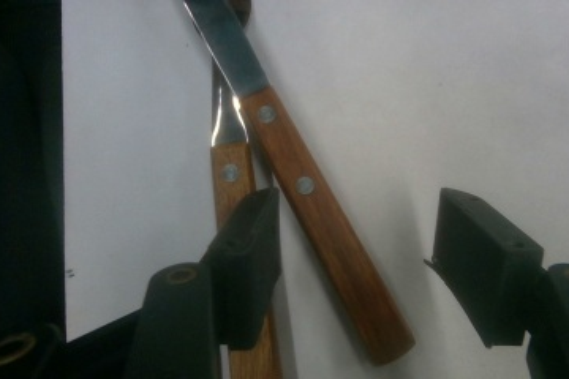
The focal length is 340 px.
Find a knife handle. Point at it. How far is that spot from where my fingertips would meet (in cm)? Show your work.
Where the fingertips would meet: pixel (353, 209), depth ≈ 11.2 cm
Knife handle: pixel (376, 318), depth ≈ 11.1 cm
Ahead = object depth − fingertip depth = 11.1 − 11.2 = -0.1 cm
Right of the fingertips ≈ 0.7 cm
Down from the fingertips ≈ 3.5 cm
Straight-line distance = √(ahead² + right² + down²) = √((-0.1)² + 0.7² + 3.5²) = 3.6 cm
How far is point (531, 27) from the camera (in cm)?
13.8
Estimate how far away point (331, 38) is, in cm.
13.6
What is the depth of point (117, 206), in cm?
12.3
